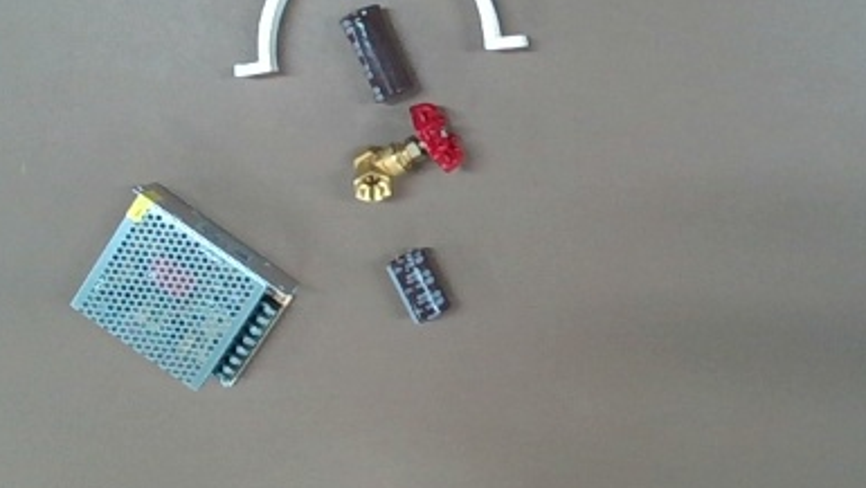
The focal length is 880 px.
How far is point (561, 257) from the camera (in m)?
0.624
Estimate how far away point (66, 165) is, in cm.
63.9
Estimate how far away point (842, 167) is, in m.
0.601
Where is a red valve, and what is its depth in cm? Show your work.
Position in the image: (430, 122)
Opposite edges: (418, 103), (455, 168)
Size in pixels = √((455 - 418)² + (168 - 103)²) = 75 px
True size ≈ 4.9 cm
Depth = focal length · true size / size in pixels = 880 · 4.9 / 75 = 57.5 cm
